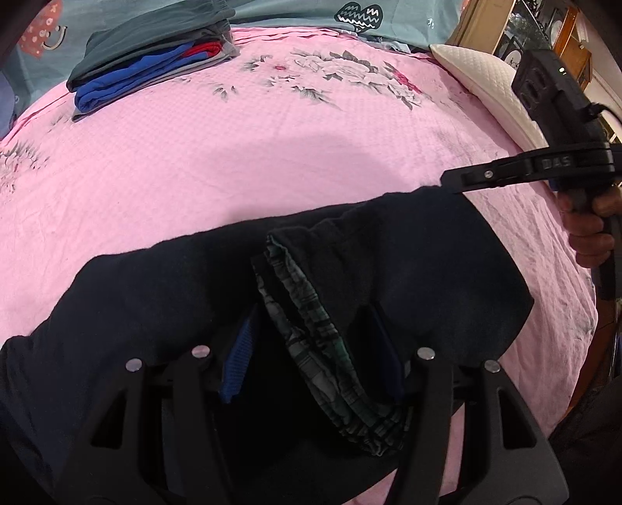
What distance is the white pillow from the camera at (cm)? 38 cm
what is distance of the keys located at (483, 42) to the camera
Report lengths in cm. not in this picture
